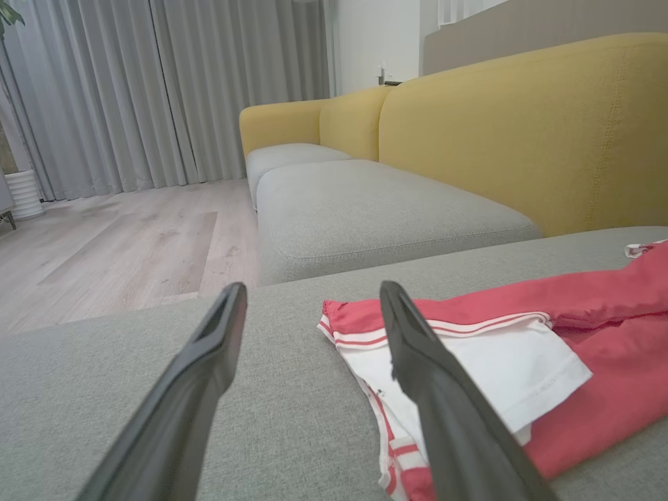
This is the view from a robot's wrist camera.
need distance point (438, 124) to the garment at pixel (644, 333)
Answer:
1.02 meters
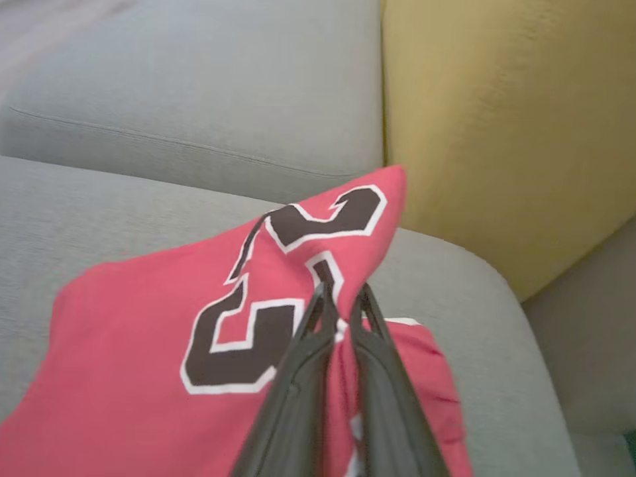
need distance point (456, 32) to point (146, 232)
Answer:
0.41 meters
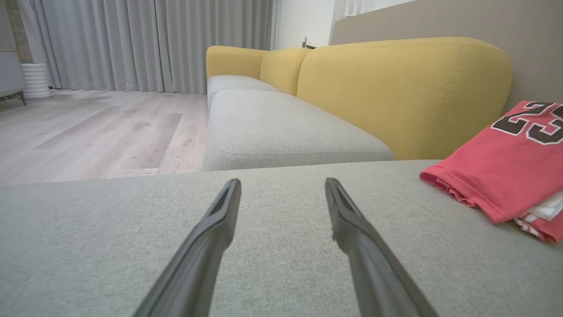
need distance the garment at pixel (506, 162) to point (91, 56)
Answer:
3.93 meters
